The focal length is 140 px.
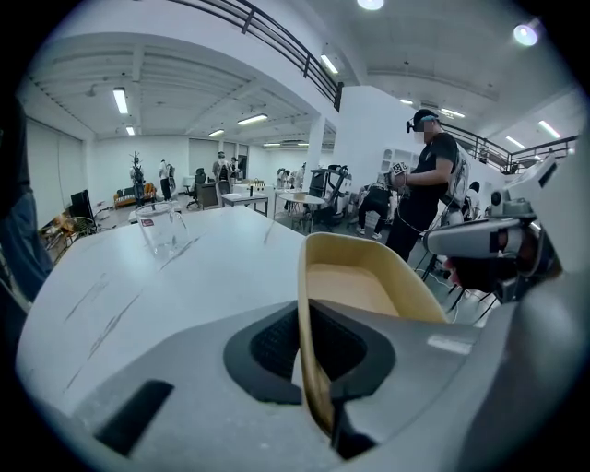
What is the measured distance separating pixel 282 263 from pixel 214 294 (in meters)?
0.137

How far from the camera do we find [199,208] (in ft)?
11.102

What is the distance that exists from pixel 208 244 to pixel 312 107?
337.5 cm

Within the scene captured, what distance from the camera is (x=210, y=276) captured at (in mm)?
207

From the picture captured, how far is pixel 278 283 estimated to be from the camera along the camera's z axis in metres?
0.221

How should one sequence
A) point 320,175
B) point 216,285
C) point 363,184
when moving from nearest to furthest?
point 216,285 < point 320,175 < point 363,184

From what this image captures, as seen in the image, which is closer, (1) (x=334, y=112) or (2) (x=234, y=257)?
(2) (x=234, y=257)

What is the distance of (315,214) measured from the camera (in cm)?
236.4

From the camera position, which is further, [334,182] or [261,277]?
[334,182]

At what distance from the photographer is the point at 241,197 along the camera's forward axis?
77.03 inches

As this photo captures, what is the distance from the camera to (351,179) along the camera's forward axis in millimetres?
3289

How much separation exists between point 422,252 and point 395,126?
9.550 ft

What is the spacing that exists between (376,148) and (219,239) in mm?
3841

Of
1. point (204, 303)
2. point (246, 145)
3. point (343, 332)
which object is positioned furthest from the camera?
point (246, 145)

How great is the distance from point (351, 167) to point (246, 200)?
2772 mm

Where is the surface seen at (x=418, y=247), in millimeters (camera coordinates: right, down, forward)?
(2491, 265, 2351)

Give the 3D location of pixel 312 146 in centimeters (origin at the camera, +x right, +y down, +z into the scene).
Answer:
(35.2, -203.7, 287.1)

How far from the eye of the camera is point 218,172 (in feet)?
9.808

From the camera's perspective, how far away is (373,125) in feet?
8.723

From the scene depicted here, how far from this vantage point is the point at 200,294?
0.559 ft

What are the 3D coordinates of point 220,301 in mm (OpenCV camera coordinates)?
(-107, 94, 168)

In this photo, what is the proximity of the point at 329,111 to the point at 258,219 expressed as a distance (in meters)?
3.822

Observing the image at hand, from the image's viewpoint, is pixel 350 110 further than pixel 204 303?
Yes
